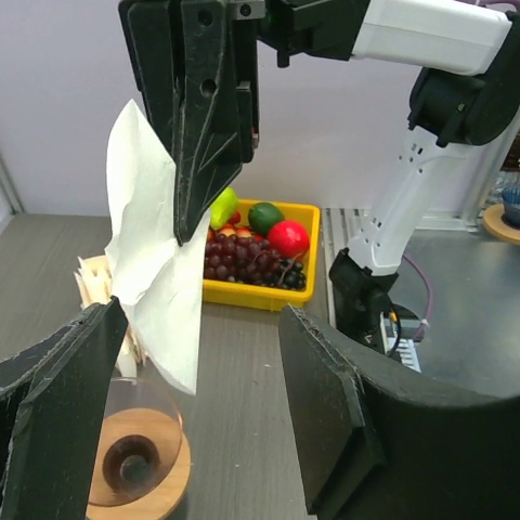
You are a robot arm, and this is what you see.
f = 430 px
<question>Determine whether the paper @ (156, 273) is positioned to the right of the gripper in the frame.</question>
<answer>No.</answer>
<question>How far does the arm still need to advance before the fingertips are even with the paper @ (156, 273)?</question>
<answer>~40 mm.</answer>
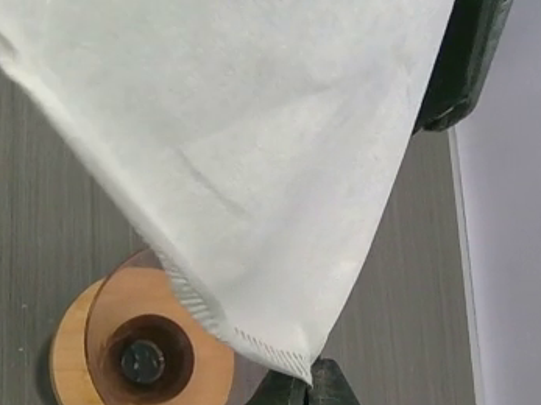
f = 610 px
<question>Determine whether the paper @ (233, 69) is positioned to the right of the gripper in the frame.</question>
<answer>No.</answer>
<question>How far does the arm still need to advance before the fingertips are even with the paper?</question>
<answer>~17 mm.</answer>
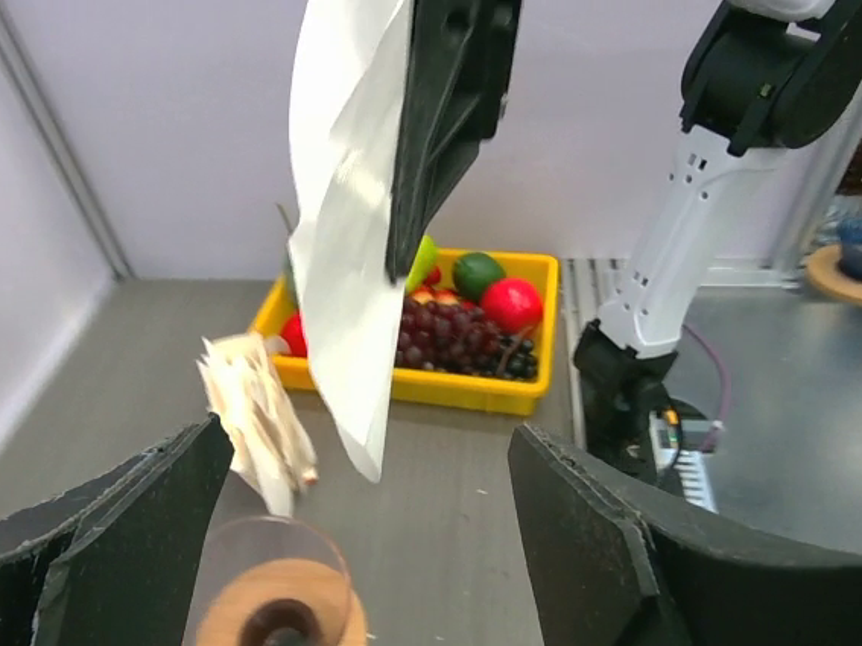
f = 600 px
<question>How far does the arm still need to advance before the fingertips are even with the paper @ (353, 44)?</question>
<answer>~86 mm.</answer>
